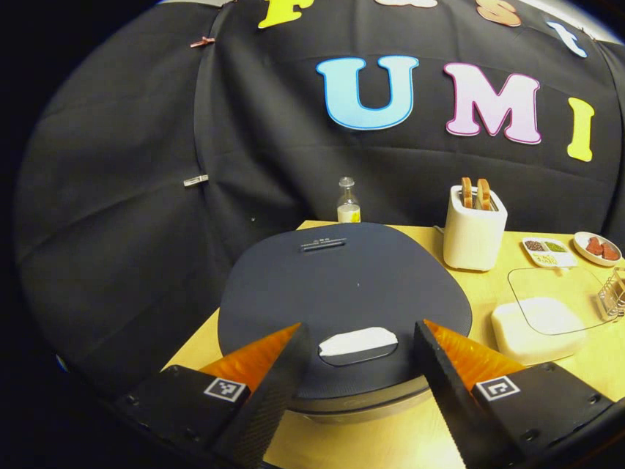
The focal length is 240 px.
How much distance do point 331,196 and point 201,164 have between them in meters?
0.54

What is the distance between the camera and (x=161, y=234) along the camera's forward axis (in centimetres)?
69.8

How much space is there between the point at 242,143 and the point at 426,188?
68.1 cm

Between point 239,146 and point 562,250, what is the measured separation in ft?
3.83

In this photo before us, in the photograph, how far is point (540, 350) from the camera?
6.54 inches

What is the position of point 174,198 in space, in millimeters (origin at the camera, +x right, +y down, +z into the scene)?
(-510, -138, 737)

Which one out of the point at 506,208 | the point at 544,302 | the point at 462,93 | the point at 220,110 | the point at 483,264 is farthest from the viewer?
the point at 220,110

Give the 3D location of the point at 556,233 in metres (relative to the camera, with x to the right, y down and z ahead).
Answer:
(0.912, 0.001, 0.522)

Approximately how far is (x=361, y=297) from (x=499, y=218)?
1.244 feet

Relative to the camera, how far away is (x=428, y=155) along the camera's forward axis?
617 millimetres

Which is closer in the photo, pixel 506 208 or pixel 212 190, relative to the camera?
pixel 506 208

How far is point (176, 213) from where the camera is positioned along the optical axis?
753mm

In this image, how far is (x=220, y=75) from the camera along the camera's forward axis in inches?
26.68

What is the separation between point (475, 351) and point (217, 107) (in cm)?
103.3

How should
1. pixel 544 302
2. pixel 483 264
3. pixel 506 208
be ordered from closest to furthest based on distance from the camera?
pixel 544 302, pixel 483 264, pixel 506 208

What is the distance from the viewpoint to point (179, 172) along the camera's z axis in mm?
740

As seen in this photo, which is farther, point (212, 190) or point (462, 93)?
point (212, 190)

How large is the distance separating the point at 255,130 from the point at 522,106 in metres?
0.94

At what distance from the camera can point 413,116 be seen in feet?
1.91

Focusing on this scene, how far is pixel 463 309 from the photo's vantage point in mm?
156

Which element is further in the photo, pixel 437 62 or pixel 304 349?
pixel 437 62

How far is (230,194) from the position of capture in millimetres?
871

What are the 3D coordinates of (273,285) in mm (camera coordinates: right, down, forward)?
(-41, 58, 231)
